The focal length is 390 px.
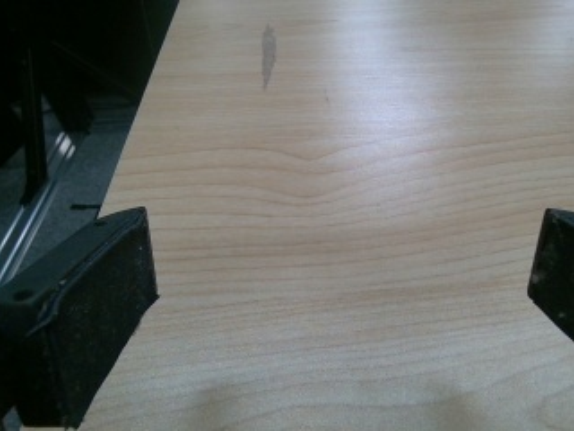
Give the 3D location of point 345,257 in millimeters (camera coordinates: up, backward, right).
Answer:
(-18, -164, 25)

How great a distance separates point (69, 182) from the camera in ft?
5.095

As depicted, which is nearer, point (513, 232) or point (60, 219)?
point (513, 232)

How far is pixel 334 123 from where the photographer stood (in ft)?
0.743

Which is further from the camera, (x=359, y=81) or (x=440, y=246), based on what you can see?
(x=359, y=81)

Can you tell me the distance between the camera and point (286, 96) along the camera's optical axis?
0.249 m

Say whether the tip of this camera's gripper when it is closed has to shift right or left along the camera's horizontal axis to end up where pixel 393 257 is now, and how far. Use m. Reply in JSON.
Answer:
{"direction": "right", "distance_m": 0.031}

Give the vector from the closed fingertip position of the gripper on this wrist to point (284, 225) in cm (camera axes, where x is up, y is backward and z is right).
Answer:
(-0.2, -6.7, -1.5)

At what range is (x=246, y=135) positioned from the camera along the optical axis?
8.84 inches

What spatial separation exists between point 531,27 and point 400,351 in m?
0.284

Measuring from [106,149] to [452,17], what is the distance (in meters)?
1.623

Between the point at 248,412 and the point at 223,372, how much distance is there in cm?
1.6

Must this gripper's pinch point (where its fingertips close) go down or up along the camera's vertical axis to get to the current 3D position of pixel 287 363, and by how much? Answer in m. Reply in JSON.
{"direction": "down", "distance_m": 0.050}

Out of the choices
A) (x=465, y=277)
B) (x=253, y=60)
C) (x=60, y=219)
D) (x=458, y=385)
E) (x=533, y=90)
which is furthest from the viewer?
(x=60, y=219)

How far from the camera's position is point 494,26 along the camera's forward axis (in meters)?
0.295

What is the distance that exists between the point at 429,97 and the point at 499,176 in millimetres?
74

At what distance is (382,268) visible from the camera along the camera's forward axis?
0.159 metres

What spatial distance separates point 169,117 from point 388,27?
18.7cm

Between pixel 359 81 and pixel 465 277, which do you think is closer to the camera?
pixel 465 277

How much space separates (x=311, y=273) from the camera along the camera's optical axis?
0.160m

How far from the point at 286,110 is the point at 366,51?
9.1 cm

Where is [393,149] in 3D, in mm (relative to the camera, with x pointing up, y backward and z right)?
(35, -207, 57)

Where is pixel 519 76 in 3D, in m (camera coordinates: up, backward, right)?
(0.090, -0.245, 0.150)

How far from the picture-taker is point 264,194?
192 mm

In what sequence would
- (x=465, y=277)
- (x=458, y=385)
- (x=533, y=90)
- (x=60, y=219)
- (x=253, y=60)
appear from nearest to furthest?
(x=458, y=385)
(x=465, y=277)
(x=533, y=90)
(x=253, y=60)
(x=60, y=219)

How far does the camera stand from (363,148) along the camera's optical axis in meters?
0.210

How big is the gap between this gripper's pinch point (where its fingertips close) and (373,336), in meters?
0.054
